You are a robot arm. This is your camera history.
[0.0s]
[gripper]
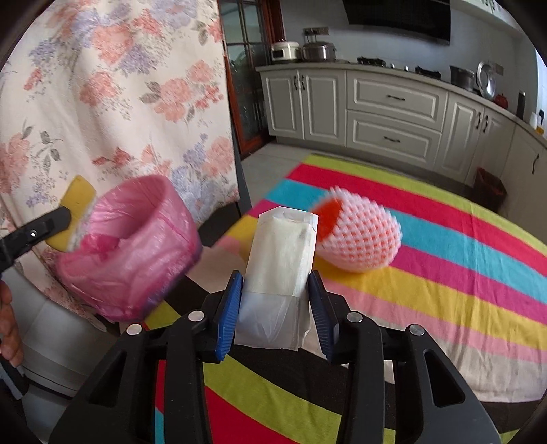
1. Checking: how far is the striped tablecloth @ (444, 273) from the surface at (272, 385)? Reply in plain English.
roughly 23.8 cm
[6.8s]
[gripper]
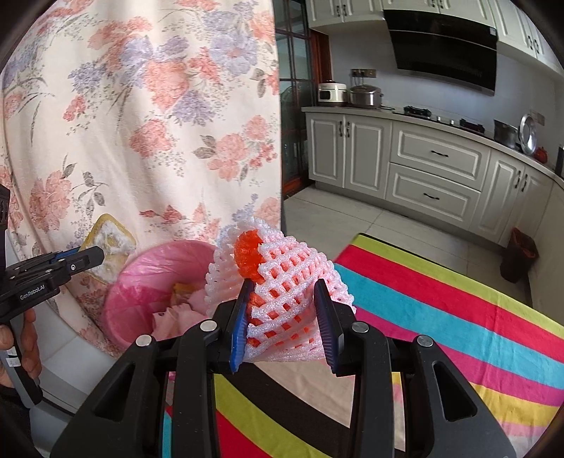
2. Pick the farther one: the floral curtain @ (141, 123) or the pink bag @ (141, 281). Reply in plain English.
The pink bag is deeper.
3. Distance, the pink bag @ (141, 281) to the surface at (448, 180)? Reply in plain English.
approx 168.8 cm
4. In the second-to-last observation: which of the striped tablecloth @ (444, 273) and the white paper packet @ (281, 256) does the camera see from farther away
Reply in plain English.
The striped tablecloth is the more distant one.
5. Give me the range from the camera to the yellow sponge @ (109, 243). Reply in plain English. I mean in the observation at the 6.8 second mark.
Approximately 16.3 cm.
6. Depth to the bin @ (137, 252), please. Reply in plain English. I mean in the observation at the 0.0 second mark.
The depth is 20.0 cm.
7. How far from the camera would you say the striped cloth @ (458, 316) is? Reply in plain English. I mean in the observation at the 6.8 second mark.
Around 26.0 cm.
